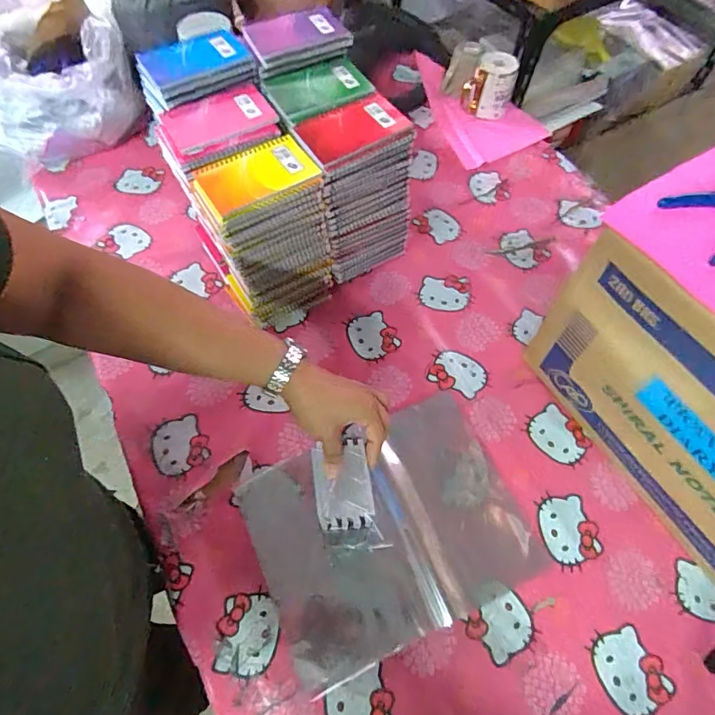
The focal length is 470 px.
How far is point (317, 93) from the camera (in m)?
0.632
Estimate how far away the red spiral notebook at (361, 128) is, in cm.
59.3
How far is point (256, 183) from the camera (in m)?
0.553
